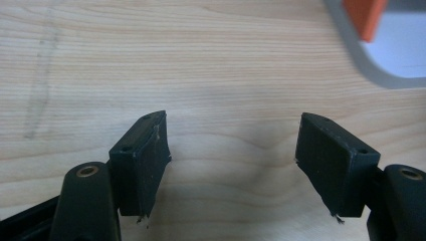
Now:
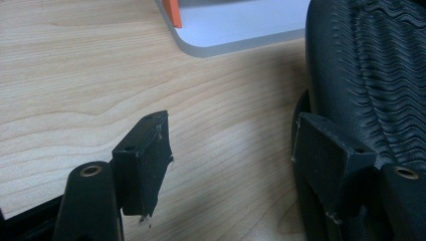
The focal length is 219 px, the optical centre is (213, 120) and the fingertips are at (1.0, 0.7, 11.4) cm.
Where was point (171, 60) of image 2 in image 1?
[348, 85]
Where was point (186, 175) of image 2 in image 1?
out of view
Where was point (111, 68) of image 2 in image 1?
[276, 82]
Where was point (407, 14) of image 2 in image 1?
out of view
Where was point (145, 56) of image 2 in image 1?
[315, 73]
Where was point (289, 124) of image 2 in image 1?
out of view
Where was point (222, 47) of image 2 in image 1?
[419, 80]
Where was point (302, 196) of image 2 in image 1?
out of view
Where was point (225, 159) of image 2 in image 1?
out of view
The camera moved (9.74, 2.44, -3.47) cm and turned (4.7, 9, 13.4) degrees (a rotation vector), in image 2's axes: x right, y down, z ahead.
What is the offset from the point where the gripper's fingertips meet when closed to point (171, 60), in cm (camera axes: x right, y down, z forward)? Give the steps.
Match in image 1: (348, 85)
Lens distortion: small
Corrected for the turn = (348, 85) rotated by (-4.7, -9, -13.4) degrees = (295, 81)
Disparity in x = 295 - 171 = 124 px
Pixels from centre = 295 - 213 = 82 px
Depth = (focal length × move right - pixels from centre × move ahead) / disparity = (219 × 9.74 - 82 × (-3.47)) / 124 = (2133.06 - (-284.54)) / 124 = 2417.6 / 124 = 19.5 cm
Right of the camera = (x - centre x) × depth / focal length = (171 - 213) × 19.5 / 219 = -3.7 cm
Down from the camera = (y - centre y) × depth / focal length = (60 - 120) × 19.5 / 219 = -5.3 cm
Offset = (right, down, depth) - fingertips = (-3.7, -5.3, 19.5) - (1.0, 0.7, 11.4) = (-4.7, -6.0, 8.1) cm
Between the fingers? no
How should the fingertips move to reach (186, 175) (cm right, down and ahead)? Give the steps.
Match in image 1: out of view, so can't triangulate
Depth ≈ 14.2 cm
Right of the camera = (x - centre x) × depth / focal length = (186 - 213) × 14.2 / 219 = -1.8 cm
Down from the camera = (y - centre y) × depth / focal length = (175 - 120) × 14.2 / 219 = 3.6 cm
Offset = (right, down, depth) - fingertips = (-1.8, 3.6, 14.2) - (1.0, 0.7, 11.4) = (-2.8, 2.9, 2.8) cm
Between the fingers? no
